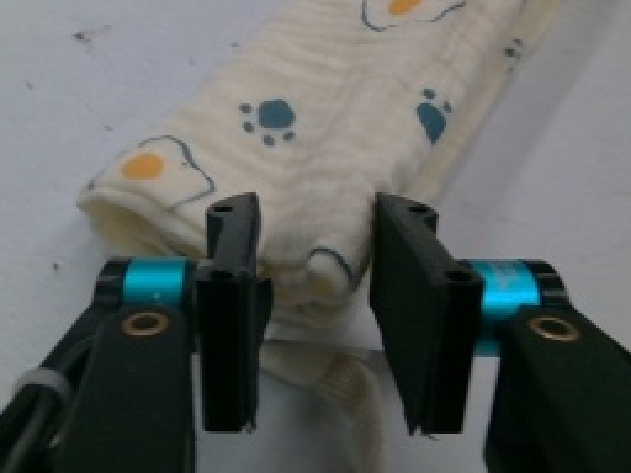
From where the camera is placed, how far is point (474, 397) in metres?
0.116

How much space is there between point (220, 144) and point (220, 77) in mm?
27

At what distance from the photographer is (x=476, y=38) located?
0.495 ft

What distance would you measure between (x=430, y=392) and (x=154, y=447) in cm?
4.3

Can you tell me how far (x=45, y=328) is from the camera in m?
0.121

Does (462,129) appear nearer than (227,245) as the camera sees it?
No

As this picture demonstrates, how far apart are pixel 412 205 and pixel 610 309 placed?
8.2cm

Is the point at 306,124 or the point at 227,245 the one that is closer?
the point at 227,245

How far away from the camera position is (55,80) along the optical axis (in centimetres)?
16.2

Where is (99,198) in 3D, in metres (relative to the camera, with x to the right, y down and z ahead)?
(-0.043, -0.008, 0.102)

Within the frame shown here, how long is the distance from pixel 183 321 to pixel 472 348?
0.039 meters

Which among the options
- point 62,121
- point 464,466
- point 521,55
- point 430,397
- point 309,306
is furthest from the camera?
point 521,55

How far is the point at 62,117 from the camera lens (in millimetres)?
155

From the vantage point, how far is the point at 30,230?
0.439ft

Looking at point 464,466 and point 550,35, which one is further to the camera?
point 550,35

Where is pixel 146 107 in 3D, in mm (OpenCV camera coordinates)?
(-53, -40, 162)

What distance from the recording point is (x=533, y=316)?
7.4 centimetres

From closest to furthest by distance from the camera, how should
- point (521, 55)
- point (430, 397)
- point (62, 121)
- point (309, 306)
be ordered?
point (430, 397) → point (309, 306) → point (62, 121) → point (521, 55)

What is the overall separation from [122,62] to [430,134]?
0.351 feet

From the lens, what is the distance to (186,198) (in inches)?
4.06

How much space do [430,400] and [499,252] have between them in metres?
0.084

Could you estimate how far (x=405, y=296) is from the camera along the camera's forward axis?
0.276 feet

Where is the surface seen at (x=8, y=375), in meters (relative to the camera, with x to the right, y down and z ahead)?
(-0.069, 0.031, 0.115)
